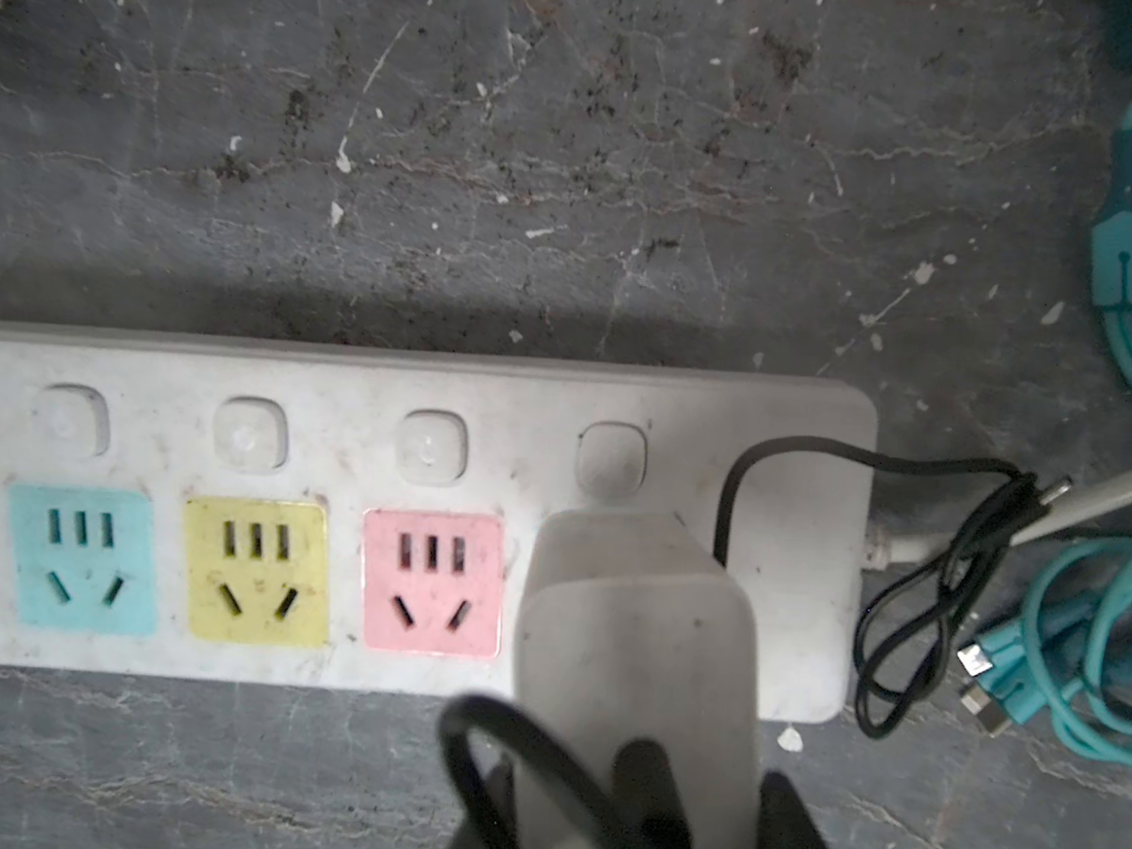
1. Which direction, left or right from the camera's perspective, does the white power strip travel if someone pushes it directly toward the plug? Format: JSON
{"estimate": "right"}
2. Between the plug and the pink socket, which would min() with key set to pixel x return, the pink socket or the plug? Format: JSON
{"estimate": "the pink socket"}
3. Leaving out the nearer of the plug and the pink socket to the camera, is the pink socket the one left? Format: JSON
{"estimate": "yes"}
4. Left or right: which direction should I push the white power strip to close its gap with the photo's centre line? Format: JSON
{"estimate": "right"}
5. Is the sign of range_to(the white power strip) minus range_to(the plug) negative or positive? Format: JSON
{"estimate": "positive"}
